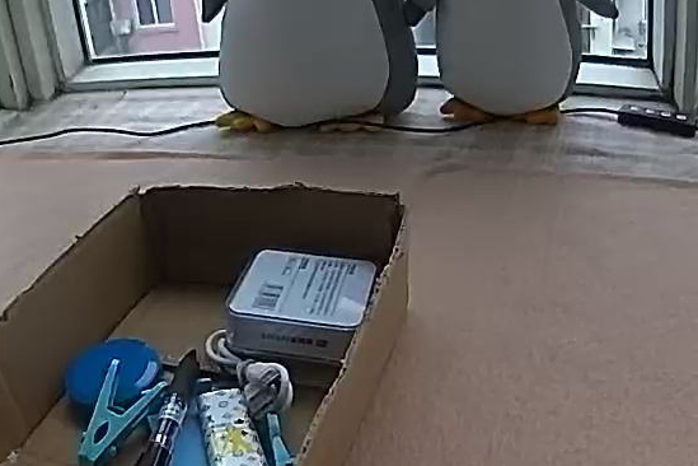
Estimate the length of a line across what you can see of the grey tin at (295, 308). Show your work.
True size ~ 6.6 cm
Edges: (228, 301), (364, 317)
Size in the image = sqrt((364 - 228)**2 + (317 - 301)**2) = 137 px
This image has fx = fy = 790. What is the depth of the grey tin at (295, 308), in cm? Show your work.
Distance from the camera = focal length * true size / size in the image = 790 * 6.6 / 137 = 38.1 cm
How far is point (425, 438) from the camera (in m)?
0.345
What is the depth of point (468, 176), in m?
0.567
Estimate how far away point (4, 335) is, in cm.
35.1
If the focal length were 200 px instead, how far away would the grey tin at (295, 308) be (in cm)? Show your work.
Distance from the camera = focal length * true size / size in the image = 200 * 6.6 / 137 = 9.6 cm
